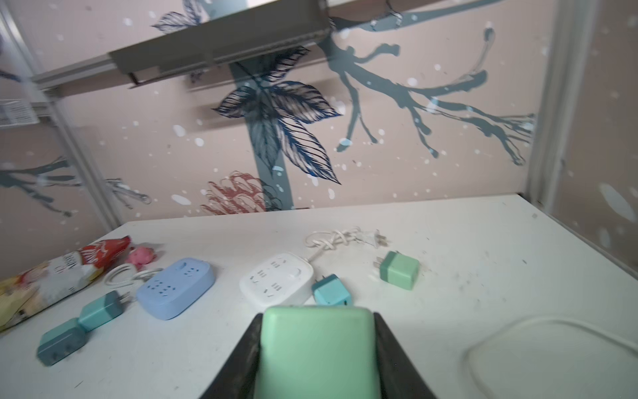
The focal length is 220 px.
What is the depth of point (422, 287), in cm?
31.4
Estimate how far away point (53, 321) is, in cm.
38.3
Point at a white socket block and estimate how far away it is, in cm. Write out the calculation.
Pixel: (277, 283)
Opposite edges: (240, 287), (313, 275)
Size in pixels = √((313 - 240)² + (287 - 275)²) = 74 px
Real size ≈ 11.1 cm
Distance = focal length × real size / size in pixels = 220 × 11.1 / 74 = 33.0 cm
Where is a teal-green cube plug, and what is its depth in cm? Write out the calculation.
Pixel: (399, 266)
Opposite edges: (390, 283), (401, 254)
Size in pixels = √((401 - 390)² + (283 - 254)²) = 31 px
Real size ≈ 4.3 cm
Distance = focal length × real size / size in pixels = 220 × 4.3 / 31 = 30.5 cm
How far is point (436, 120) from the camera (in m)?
0.501
